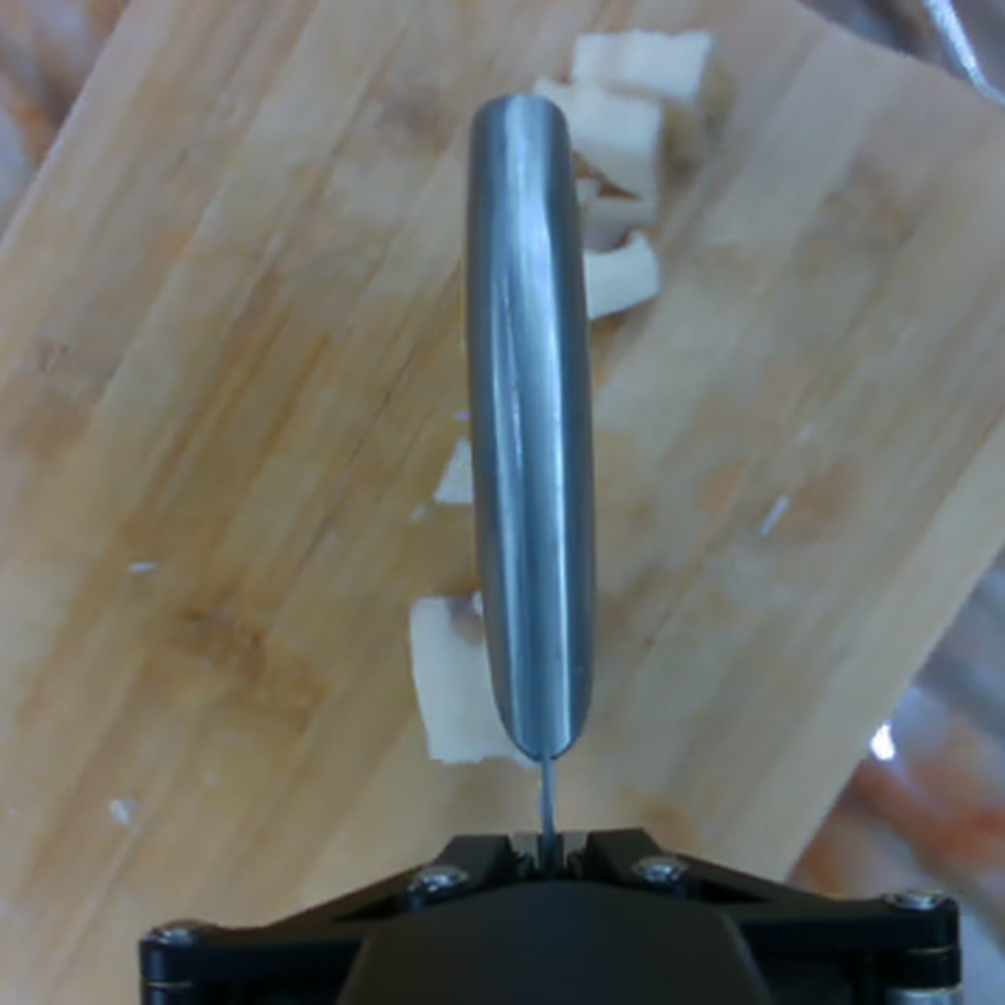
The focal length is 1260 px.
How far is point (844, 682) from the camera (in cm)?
30.0
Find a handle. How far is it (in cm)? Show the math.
Location: (523, 252)
Opposite edges: (517, 96), (545, 760)
Span in the image = sqrt((545 - 517)^2 + (760 - 96)^2) = 665 px
Actual span: about 8.6 cm
Distance from the camera = focal length * actual span / span in the image = 1260 * 8.6 / 665 = 16.3 cm
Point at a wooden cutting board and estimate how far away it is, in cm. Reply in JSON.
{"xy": [82, 743], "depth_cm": 31.1}
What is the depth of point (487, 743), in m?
0.301
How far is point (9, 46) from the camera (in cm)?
31.0
